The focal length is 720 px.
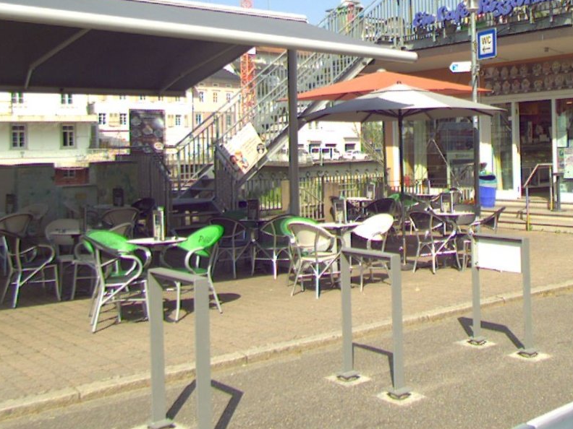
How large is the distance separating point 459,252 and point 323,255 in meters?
3.96

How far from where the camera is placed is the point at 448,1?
49.6 feet

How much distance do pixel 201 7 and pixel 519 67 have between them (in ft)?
27.1

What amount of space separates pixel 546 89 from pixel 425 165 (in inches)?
158

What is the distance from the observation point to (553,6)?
16.1 meters

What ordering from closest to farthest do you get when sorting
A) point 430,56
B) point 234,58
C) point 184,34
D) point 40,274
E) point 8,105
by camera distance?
point 184,34, point 40,274, point 234,58, point 430,56, point 8,105

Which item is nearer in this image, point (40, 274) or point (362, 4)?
point (40, 274)

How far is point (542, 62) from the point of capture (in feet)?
46.6

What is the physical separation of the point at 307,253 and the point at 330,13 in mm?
11503

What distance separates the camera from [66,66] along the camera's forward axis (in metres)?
10.5

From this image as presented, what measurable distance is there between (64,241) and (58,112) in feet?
175

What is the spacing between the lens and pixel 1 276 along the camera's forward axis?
9.56 m

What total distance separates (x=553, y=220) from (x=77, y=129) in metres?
51.9

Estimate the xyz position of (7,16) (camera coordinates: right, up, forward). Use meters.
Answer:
(-2.17, 1.50, 5.65)

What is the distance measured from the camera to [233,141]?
1368cm

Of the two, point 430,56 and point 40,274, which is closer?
point 40,274

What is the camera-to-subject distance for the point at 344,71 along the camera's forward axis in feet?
50.8

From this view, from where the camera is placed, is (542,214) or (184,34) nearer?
(184,34)

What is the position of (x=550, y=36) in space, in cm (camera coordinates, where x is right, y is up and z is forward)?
(486, 313, 1264)

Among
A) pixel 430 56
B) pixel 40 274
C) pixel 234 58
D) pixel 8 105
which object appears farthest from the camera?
pixel 8 105

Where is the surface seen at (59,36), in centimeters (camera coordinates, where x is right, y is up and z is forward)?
(-295, 225, 943)

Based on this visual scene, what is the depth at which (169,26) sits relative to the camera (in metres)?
6.40

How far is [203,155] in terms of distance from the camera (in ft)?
48.3
